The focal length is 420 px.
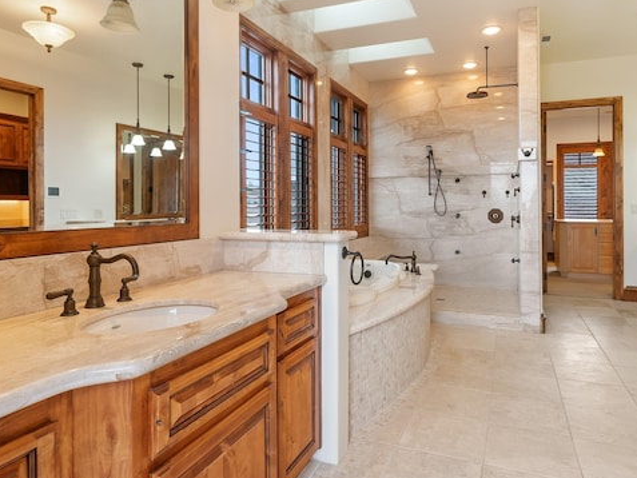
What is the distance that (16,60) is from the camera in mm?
1385

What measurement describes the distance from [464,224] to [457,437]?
395 centimetres

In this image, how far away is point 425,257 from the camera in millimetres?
6024

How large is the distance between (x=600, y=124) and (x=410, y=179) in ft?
15.2

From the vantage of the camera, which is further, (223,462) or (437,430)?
(437,430)

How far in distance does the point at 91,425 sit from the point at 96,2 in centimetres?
157

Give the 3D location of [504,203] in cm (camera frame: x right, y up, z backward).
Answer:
(257, 50, -559)

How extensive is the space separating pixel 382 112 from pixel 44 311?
216 inches

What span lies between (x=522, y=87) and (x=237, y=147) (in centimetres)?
298

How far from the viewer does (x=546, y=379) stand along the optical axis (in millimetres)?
3002

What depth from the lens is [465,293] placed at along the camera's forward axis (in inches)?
210

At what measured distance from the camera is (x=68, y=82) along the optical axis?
1566 mm

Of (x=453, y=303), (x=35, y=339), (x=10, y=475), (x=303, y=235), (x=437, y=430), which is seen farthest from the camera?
(x=453, y=303)

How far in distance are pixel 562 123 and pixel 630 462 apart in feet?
25.0

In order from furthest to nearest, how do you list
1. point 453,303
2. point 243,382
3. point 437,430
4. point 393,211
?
1. point 393,211
2. point 453,303
3. point 437,430
4. point 243,382

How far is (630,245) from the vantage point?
5139 mm

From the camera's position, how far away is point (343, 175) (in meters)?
5.41

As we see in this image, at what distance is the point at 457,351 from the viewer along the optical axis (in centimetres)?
364

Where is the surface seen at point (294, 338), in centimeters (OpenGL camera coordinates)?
(-10, -42, -180)

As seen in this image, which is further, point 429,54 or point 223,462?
point 429,54

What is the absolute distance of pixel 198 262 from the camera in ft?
7.08

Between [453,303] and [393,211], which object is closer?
[453,303]

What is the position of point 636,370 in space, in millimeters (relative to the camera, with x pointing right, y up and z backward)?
(2408, -987, -3113)
